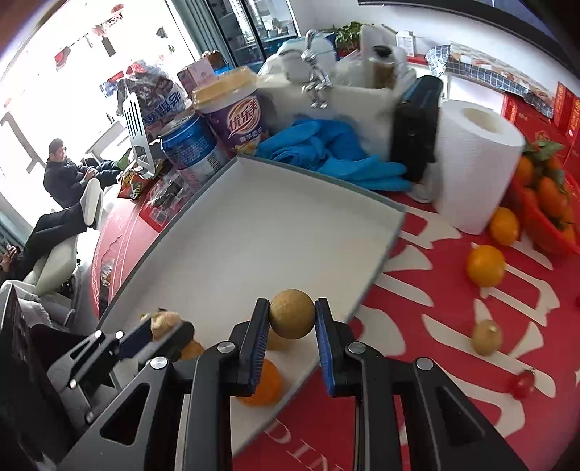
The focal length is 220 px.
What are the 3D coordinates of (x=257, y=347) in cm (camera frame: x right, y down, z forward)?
(-1.4, 4.0, 8.2)

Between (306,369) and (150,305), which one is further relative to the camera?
(150,305)

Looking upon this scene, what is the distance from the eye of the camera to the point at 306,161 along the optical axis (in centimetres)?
21.9

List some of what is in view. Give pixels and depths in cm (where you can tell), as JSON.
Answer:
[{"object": "small red cherry tomato", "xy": [523, 384]}, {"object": "red-clothed worktop", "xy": [453, 290], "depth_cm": 14.4}]

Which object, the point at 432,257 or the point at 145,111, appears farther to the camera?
the point at 145,111

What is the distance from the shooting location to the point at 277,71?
0.236 metres

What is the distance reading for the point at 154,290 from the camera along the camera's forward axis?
0.221 m

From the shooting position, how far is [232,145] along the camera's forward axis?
24.7 cm

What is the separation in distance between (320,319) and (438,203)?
0.539 feet

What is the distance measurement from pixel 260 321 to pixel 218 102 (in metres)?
0.219

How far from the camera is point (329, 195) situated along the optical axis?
205 millimetres

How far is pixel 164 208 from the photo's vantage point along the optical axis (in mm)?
282

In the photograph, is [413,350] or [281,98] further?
[281,98]

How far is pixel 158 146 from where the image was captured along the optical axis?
347 millimetres

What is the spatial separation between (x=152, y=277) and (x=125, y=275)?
0.086 meters

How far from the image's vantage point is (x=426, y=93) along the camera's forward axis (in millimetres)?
158

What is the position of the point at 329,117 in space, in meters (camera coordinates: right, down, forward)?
(0.039, -0.134, 0.201)

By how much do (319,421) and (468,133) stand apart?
22.6 cm
